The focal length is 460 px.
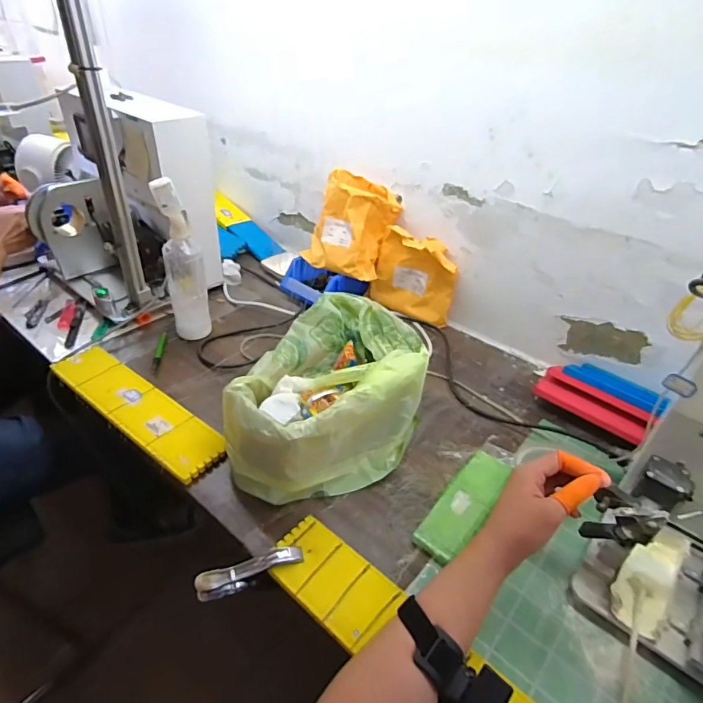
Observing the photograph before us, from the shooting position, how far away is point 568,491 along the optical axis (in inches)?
18.73

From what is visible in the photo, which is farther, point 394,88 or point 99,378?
point 394,88

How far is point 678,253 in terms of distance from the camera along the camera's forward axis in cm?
65.3

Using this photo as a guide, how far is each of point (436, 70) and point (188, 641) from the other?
1236mm

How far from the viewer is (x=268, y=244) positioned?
1.147 metres

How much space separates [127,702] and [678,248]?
127.1cm

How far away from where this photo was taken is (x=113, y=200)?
772mm

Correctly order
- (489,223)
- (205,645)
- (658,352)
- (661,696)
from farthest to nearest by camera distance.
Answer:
(205,645) → (489,223) → (658,352) → (661,696)

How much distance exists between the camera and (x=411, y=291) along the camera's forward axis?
0.942 metres

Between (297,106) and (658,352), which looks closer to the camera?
(658,352)

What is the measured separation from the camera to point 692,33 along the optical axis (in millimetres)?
551

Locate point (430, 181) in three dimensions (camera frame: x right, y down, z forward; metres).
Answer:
(0.145, -0.314, 0.860)

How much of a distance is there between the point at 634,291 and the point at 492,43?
0.430 metres

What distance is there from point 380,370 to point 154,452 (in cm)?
32.7

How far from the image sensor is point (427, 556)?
0.543 m

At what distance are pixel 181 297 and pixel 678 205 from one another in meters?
0.782

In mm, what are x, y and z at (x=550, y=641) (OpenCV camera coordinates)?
(205, 299, 479)

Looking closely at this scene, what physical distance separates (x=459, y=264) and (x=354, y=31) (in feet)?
1.500

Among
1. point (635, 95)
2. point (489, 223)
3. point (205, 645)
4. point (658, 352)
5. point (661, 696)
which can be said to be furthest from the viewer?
point (205, 645)

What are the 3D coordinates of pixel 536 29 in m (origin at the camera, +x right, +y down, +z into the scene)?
(0.257, -0.448, 0.647)

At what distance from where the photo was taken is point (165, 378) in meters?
0.789

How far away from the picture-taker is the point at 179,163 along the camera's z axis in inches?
31.91
